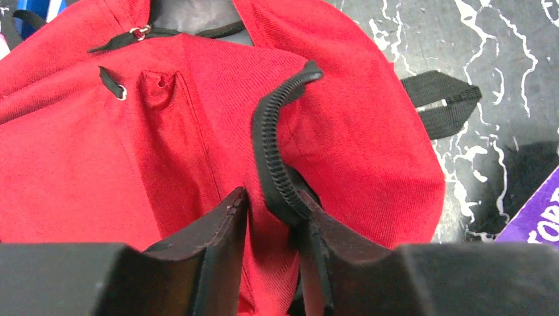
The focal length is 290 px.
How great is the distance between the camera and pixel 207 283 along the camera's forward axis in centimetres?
5.7

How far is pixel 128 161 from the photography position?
0.243m

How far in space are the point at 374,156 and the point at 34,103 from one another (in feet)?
0.957

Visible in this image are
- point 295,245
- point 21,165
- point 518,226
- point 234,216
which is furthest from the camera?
point 21,165

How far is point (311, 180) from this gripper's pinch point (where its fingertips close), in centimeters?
7.4

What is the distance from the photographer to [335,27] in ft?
0.708

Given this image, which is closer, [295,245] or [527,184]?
[295,245]

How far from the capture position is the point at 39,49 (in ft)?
0.773

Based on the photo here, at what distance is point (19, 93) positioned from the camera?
245 millimetres

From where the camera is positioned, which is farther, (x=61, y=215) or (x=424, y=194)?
(x=61, y=215)

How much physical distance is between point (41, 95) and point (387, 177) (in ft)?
0.972

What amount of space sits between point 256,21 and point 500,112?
0.677 ft

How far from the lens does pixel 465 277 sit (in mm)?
31

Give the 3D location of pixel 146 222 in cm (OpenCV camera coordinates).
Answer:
(-10.9, 5.3, 24.2)

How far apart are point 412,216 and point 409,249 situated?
7.27 inches

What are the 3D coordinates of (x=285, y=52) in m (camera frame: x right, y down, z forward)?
(0.006, -0.061, 0.161)

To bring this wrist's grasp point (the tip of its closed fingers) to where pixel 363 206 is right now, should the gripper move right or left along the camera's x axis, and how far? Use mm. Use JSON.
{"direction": "right", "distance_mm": 67}

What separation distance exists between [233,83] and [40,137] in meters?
0.208

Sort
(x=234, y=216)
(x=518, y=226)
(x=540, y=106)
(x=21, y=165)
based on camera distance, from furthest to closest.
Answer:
(x=21, y=165)
(x=540, y=106)
(x=518, y=226)
(x=234, y=216)

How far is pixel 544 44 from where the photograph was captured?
0.703 ft

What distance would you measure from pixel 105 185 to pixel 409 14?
0.296 m

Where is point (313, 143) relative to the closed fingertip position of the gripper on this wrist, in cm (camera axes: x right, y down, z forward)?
(3.2, -3.1, 7.0)

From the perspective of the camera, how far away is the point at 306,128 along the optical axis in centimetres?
22.0

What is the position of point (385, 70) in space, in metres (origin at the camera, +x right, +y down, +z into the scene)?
(0.082, -0.067, 0.209)

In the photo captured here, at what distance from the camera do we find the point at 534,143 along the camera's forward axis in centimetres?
22.2

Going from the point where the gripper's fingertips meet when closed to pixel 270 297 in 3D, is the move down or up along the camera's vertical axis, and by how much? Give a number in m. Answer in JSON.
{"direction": "down", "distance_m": 0.058}

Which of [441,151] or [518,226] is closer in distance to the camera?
[518,226]
